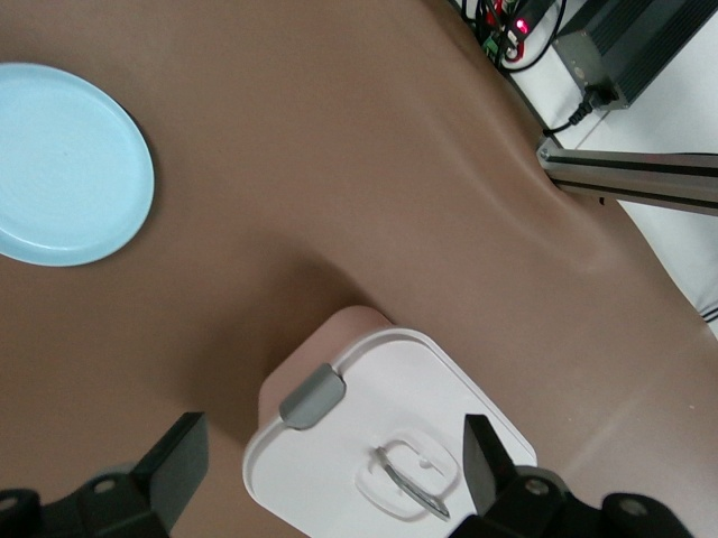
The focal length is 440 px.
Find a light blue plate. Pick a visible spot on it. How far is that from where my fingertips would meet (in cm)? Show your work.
Where the fingertips would meet: pixel (335, 438), depth ≈ 16.4 cm
Light blue plate: pixel (75, 161), depth ≈ 42.4 cm
Forward = object depth - fingertip depth = 42.4 - 16.4 = 26.0 cm
Right of the fingertips ≈ -27.2 cm
Down from the fingertips ≈ -17.3 cm
Total distance = √(forward² + right² + down²) = √(26.0² + (-27.2)² + (-17.3)²) = 41.4 cm
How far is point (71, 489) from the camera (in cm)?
52.1
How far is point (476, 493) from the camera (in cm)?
13.3
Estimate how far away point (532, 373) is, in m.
0.685
